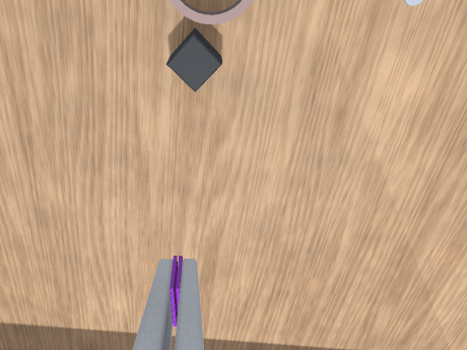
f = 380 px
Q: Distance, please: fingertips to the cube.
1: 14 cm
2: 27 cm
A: 2: 27 cm
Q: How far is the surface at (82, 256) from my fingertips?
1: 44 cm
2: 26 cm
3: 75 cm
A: 1: 44 cm
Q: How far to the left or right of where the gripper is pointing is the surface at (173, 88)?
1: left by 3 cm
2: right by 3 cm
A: 1: left by 3 cm
